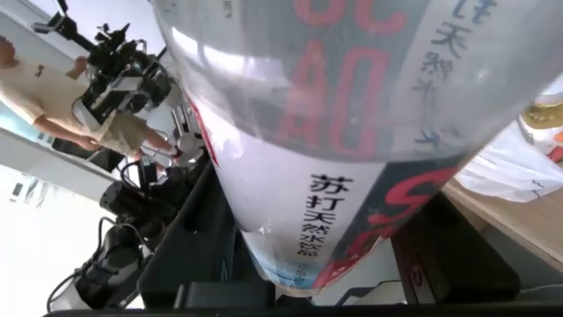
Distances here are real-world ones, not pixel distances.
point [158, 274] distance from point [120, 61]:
54.7 in
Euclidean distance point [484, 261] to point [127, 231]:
22.6 in
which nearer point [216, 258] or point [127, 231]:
point [216, 258]
